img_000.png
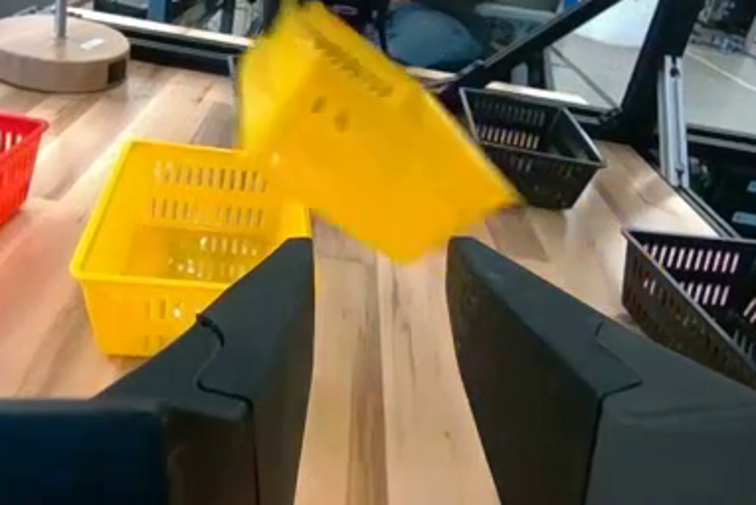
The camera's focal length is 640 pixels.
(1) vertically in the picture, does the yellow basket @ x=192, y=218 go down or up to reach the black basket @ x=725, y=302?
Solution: down
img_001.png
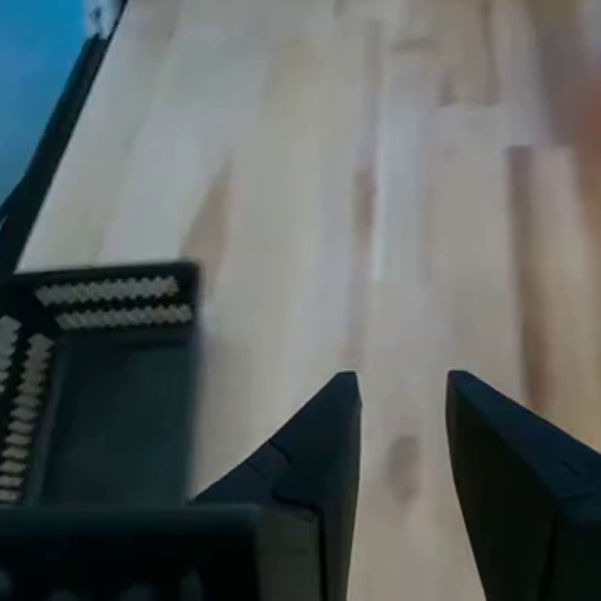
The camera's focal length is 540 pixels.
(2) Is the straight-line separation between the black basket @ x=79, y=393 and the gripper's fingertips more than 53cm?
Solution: no
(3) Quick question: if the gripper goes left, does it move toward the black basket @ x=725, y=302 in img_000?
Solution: no
